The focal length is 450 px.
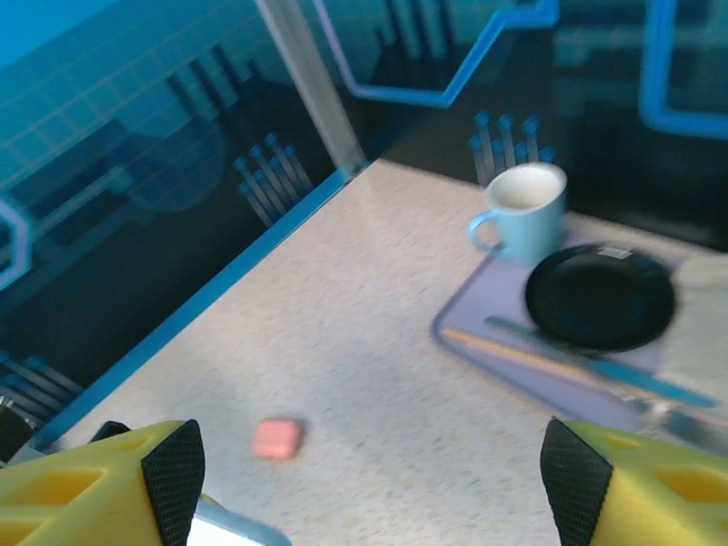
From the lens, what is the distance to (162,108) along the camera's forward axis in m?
0.670

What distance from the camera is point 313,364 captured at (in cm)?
58.5

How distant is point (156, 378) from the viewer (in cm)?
67.8

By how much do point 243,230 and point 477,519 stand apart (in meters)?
0.624

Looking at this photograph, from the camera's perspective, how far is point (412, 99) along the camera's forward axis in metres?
0.676

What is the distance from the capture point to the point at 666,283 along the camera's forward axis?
1.489 ft

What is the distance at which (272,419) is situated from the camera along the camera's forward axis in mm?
549

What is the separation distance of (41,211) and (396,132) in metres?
0.549

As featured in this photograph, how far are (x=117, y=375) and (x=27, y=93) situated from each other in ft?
1.426

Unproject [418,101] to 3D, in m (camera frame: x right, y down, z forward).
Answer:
(0.079, -0.266, 0.671)

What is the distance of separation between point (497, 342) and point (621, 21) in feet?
1.092

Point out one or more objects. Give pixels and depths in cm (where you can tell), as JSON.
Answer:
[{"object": "lavender tray", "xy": [484, 298], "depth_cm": 55.0}, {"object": "blue mug", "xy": [523, 205]}, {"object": "black plate", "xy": [600, 296], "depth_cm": 48.4}, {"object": "small closed pink case", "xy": [275, 437], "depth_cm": 50.6}]

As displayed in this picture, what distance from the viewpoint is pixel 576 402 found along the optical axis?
0.428 metres

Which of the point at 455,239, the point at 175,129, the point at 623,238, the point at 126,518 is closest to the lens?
the point at 126,518

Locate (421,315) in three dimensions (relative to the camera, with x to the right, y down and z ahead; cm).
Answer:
(7.2, 4.9, 57.4)

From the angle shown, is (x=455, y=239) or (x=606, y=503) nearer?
(x=606, y=503)

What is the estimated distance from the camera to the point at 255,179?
811 mm

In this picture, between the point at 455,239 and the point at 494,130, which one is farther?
the point at 455,239
